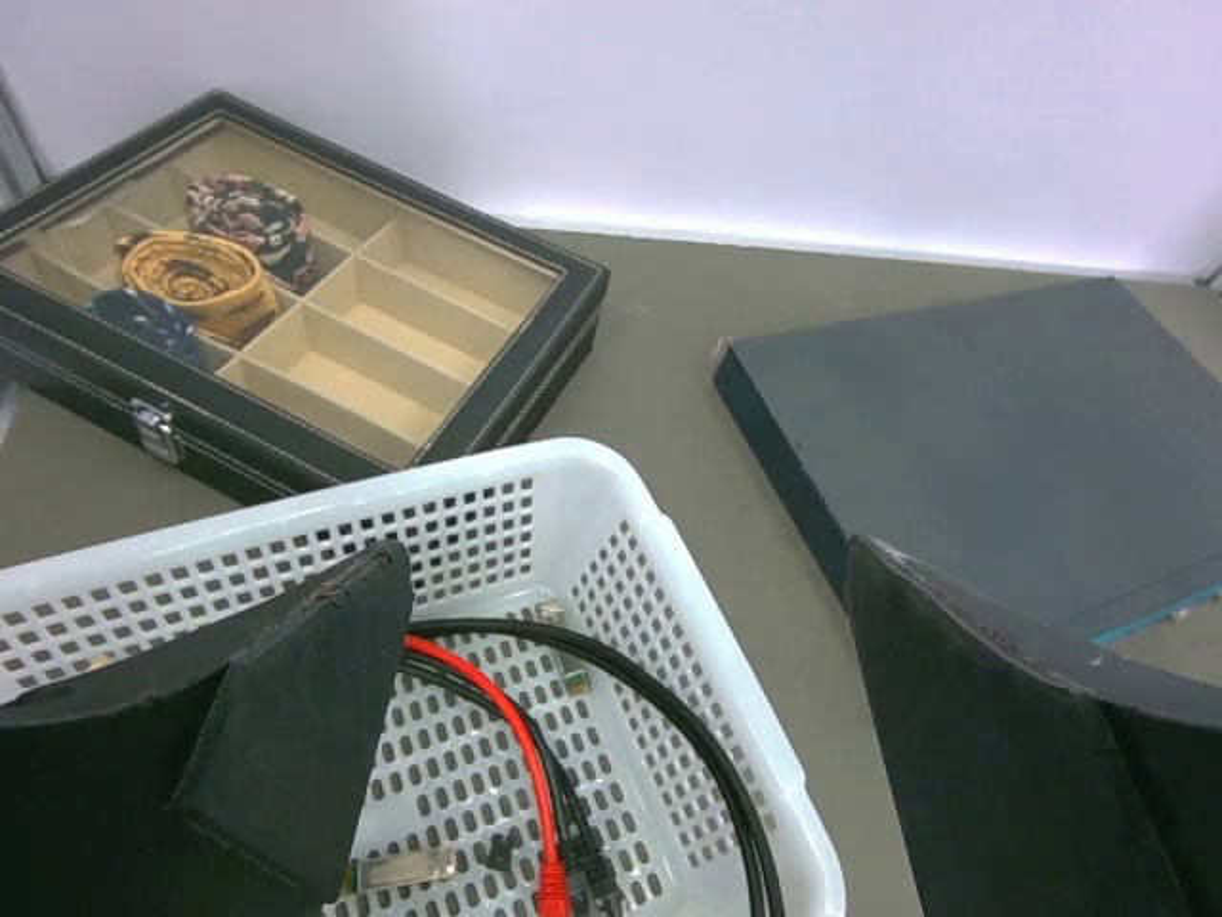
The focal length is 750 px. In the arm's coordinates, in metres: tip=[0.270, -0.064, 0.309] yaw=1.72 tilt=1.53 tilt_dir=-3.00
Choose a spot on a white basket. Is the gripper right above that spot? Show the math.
White basket: at (478, 478)
Where the gripper would land: (515, 841)
Gap right in the image ≈ -0.040 m
Gap up in the image ≈ 0.142 m
Image right, in the arm's axes = (cos(yaw), sin(yaw)) = (cos(1.72), sin(1.72)) = (-0.149, 0.989)
Image up, in the arm's axes = (-sin(yaw), cos(yaw)) = (-0.989, -0.149)
Move = gap right × image right + gap up × image up = -0.040 × (-0.149, 0.989) + 0.142 × (-0.989, -0.149) = (-0.134, -0.061) m
New position = tip + move = (0.270, -0.064) + (-0.134, -0.061) = (0.136, -0.125) m
Length of the move = √((-0.134)² + (-0.061)²) = 0.147 m
Lined up (within 0.02 m)? 0.147 ≥ 0.02, so no
